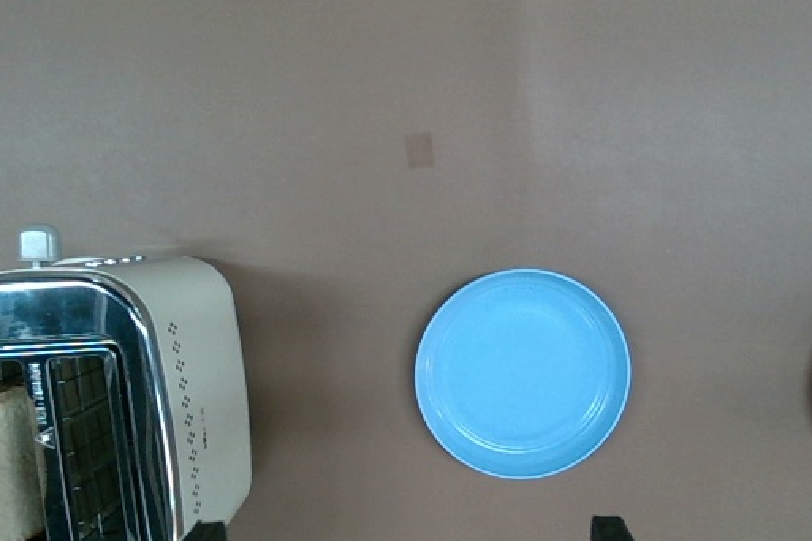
Would a person facing the camera need to reach to their left to get the toaster?
Answer: No.
Should a centred tool travel towards or away from the left side of the frame to grab the toaster?
Answer: Towards.
